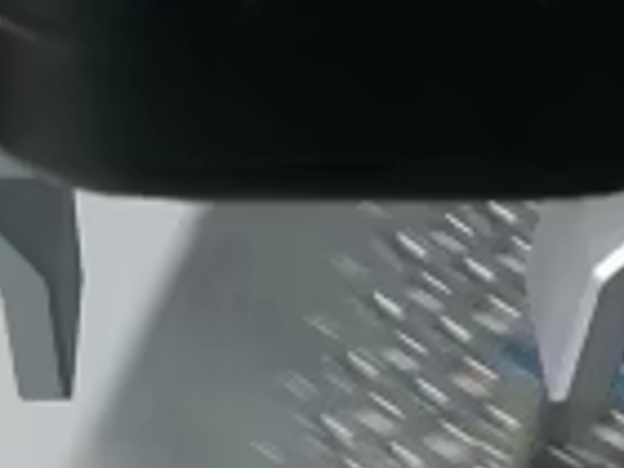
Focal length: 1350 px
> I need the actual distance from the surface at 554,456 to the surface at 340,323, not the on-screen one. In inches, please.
2.7 inches
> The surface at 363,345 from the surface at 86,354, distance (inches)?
3.1 inches
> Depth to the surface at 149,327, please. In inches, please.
15.1 inches
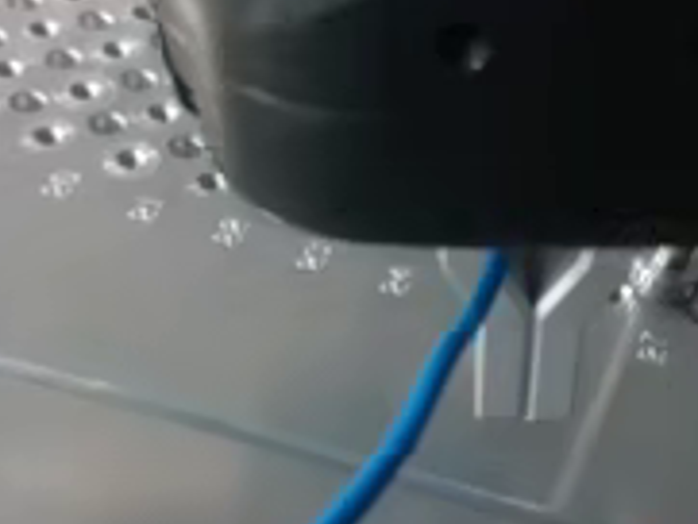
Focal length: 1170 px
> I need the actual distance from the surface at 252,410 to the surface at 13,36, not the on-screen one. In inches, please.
5.4 inches
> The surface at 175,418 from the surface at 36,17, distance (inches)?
5.6 inches
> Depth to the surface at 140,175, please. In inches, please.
11.1 inches
